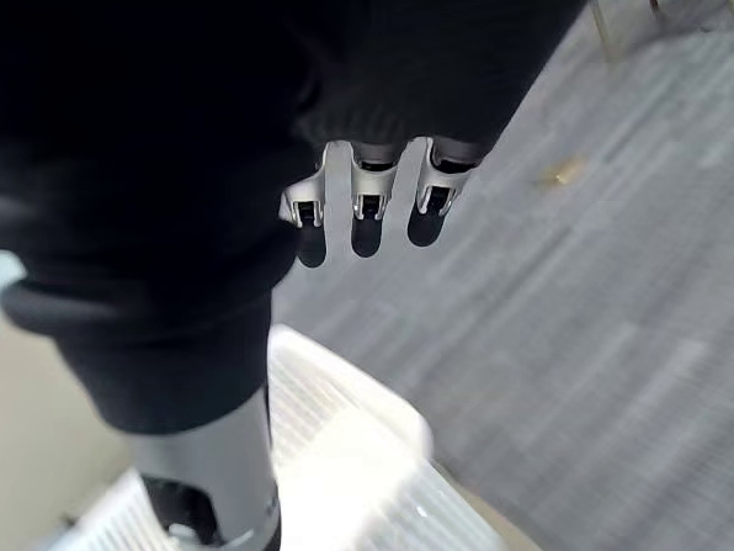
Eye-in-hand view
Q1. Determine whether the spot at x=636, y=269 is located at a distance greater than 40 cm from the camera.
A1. yes

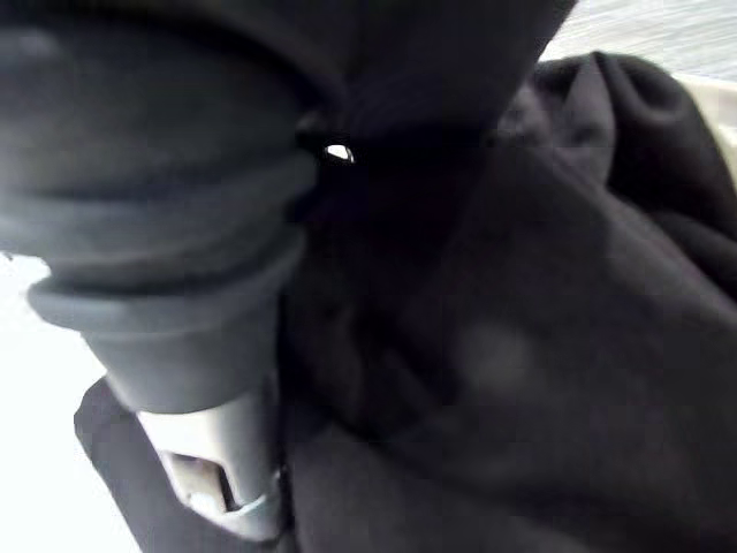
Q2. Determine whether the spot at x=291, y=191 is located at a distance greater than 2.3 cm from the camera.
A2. yes

